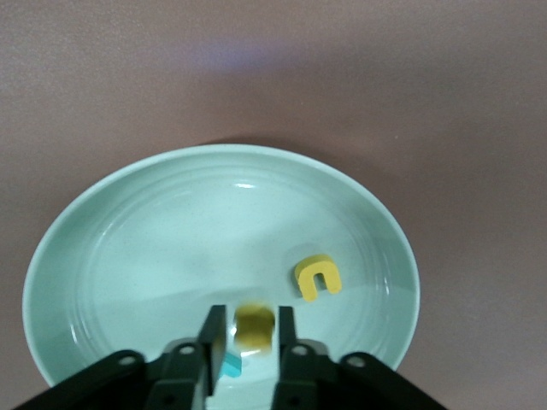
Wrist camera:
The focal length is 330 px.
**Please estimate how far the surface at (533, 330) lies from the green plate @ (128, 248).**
27.0 centimetres.

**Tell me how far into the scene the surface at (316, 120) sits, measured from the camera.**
15.8 centimetres.

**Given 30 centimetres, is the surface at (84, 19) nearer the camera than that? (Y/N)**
Y.

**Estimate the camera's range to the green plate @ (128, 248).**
16.9 centimetres.

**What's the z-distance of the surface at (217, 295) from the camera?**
18.7 centimetres.

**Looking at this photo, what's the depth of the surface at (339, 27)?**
14.3 centimetres.

